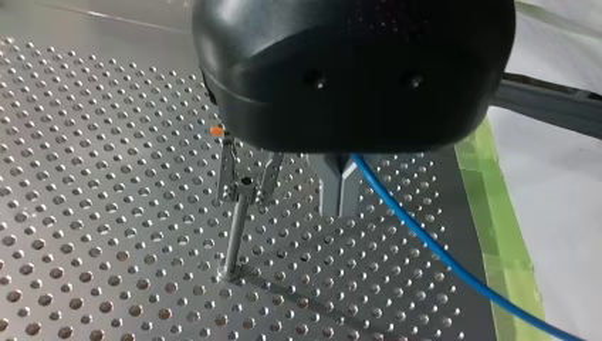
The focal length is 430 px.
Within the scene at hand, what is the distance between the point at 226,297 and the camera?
0.329 metres

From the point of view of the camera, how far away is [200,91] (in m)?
0.444

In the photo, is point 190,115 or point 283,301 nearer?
point 283,301

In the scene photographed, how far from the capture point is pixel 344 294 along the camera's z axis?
1.145 feet

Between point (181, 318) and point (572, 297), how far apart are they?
34.4 centimetres

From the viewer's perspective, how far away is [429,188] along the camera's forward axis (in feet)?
1.429

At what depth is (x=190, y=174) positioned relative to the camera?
1.258 feet

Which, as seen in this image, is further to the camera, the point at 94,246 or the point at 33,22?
the point at 33,22

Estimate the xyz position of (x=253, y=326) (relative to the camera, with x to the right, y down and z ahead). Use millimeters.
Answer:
(-39, 105, 319)

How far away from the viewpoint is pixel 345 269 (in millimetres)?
362

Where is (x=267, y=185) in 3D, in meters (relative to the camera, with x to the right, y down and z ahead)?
(-0.021, 0.001, 0.241)

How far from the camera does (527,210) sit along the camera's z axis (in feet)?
1.466

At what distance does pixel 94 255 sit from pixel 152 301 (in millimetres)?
59

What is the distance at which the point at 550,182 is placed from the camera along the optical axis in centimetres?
48.0

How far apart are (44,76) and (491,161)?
465mm

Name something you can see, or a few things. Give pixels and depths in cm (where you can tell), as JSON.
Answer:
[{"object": "fork clip", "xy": [244, 182], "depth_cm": 24.7}, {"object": "green tape", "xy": [493, 213], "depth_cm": 43.4}, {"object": "cable", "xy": [426, 240]}]

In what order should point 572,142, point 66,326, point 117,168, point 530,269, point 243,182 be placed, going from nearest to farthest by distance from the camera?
1. point 243,182
2. point 66,326
3. point 117,168
4. point 530,269
5. point 572,142

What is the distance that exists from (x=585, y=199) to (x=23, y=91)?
58.4 cm
